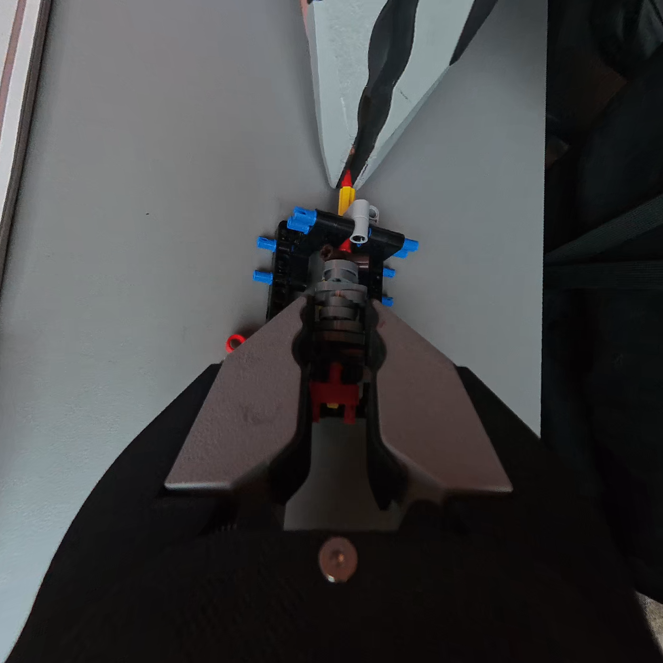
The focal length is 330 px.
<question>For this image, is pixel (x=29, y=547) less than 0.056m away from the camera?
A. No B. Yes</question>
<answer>A. No</answer>
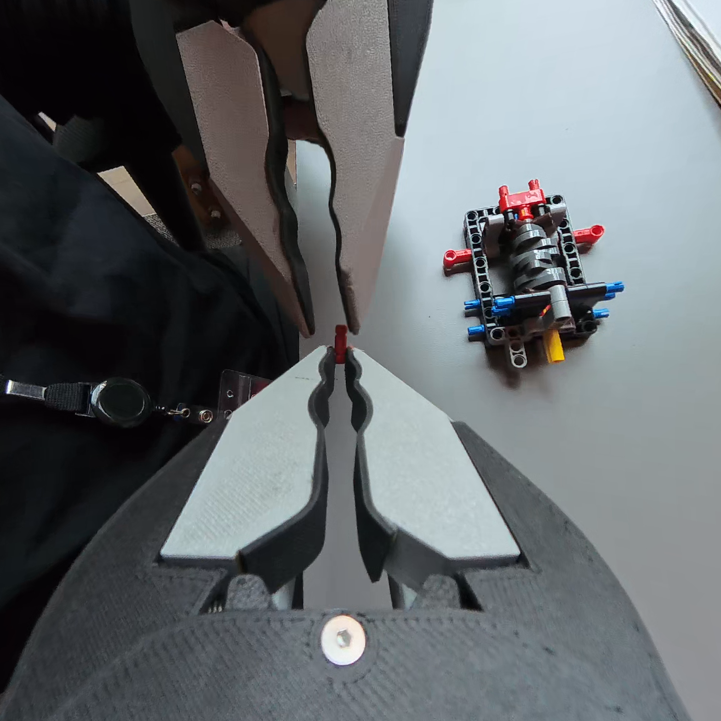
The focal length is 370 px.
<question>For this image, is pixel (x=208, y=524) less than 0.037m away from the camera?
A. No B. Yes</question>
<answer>A. No</answer>
